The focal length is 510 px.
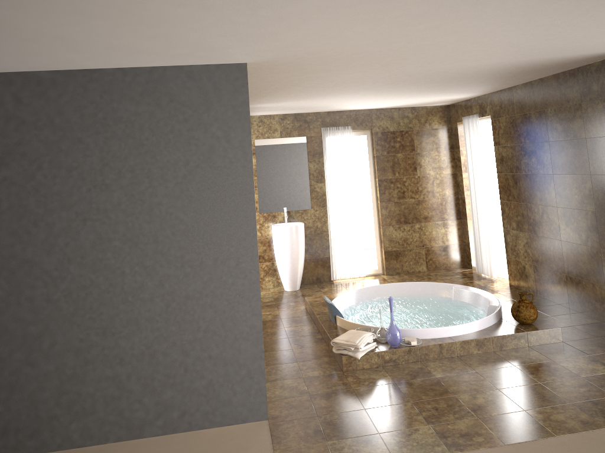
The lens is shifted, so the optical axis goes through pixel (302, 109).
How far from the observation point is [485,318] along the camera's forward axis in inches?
184

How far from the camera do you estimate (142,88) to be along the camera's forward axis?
364cm

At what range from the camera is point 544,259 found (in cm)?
583

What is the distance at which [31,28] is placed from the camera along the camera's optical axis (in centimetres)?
256

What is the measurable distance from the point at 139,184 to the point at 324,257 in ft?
14.7

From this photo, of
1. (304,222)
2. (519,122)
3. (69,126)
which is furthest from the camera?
(304,222)

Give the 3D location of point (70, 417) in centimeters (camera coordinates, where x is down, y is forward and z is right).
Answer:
(201, 332, -151)

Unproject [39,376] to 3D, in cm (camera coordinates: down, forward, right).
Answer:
(174, 333, -171)

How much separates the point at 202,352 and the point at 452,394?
1.82m

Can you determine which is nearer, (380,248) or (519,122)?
(519,122)

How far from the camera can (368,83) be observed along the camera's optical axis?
521cm

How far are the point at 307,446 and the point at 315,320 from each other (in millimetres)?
2369

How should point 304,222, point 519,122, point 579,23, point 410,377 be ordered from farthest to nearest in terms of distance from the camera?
point 304,222 > point 519,122 > point 410,377 > point 579,23

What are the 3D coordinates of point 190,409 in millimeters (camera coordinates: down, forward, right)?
(2022, 3438, -754)

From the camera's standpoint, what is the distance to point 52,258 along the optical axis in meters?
3.42

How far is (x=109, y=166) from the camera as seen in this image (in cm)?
354

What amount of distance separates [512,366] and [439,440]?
1.30m

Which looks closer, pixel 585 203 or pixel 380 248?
pixel 585 203

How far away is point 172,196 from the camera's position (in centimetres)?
358

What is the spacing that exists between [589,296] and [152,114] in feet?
15.1

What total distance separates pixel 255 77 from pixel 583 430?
3.34 metres

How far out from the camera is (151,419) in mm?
3394

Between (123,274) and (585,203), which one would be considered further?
(585,203)
